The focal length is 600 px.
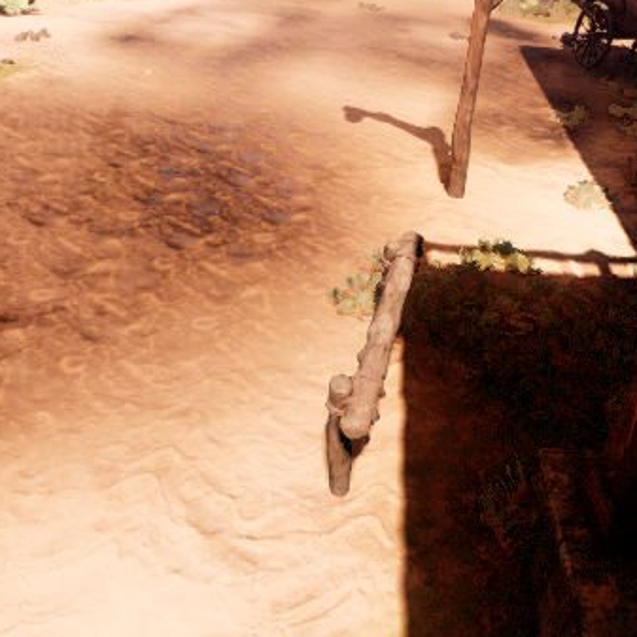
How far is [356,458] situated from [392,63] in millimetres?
9054

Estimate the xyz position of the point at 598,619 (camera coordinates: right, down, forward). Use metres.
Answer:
(1.06, 1.14, 2.15)

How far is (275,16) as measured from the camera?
13314mm

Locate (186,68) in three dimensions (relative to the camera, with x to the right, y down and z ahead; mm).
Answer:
(-2046, -4047, 10279)

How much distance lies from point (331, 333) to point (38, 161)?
4.47 meters

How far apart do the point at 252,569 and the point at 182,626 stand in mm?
433

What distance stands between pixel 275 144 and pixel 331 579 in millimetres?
5959

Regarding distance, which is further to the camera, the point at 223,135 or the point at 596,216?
the point at 223,135

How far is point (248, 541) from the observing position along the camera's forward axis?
3.58 m

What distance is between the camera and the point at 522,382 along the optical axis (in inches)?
170

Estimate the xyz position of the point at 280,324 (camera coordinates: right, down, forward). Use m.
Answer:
(-0.27, 0.05, 5.13)

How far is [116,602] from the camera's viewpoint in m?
3.36

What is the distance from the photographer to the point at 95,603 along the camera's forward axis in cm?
337

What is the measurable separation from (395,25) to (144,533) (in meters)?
12.5

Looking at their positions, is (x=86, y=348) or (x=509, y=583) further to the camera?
(x=86, y=348)

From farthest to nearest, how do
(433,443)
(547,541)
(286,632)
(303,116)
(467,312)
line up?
(303,116)
(467,312)
(433,443)
(286,632)
(547,541)

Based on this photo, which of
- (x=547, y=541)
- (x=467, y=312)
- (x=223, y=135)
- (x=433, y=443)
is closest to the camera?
(x=547, y=541)

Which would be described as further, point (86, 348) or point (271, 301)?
point (271, 301)

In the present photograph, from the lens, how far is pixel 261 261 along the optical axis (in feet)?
19.3

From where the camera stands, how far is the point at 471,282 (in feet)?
18.4

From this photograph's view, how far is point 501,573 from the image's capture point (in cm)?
334

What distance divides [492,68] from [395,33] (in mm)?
2708

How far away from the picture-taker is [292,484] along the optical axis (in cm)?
390
